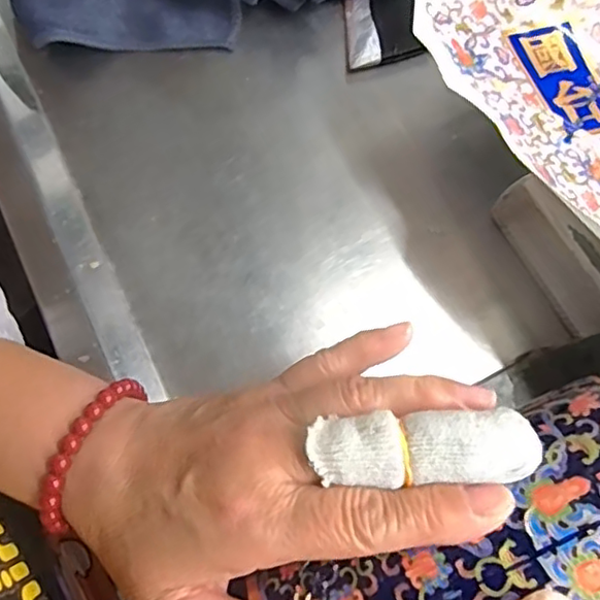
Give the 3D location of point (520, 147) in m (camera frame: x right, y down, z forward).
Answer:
(0.098, -0.069, 0.284)

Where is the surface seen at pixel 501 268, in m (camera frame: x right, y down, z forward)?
(0.135, -0.023, 0.435)

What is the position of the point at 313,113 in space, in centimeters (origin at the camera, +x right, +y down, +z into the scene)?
(0.8, -11.7, 38.5)

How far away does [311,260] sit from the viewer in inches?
14.15

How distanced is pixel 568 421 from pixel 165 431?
0.144m

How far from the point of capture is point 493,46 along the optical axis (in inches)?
12.37

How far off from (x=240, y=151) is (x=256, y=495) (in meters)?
0.226

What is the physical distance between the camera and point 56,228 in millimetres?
347

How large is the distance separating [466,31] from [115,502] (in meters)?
0.269

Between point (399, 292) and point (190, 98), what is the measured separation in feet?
0.574

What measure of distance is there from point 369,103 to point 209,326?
0.176m

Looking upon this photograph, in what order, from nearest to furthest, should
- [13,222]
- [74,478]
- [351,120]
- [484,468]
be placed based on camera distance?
[484,468]
[74,478]
[13,222]
[351,120]

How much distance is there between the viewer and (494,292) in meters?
0.440

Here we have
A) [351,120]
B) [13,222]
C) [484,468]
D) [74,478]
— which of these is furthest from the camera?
[351,120]

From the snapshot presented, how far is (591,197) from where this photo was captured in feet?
0.974

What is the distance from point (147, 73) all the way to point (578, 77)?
249 mm

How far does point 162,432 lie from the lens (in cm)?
24.3

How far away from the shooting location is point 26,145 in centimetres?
36.9

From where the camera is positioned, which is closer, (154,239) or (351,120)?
(154,239)

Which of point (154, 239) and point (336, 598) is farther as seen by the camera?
point (154, 239)

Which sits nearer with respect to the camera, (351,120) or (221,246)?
(221,246)

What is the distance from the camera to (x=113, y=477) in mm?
232

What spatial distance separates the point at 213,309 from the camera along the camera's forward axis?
34.7cm
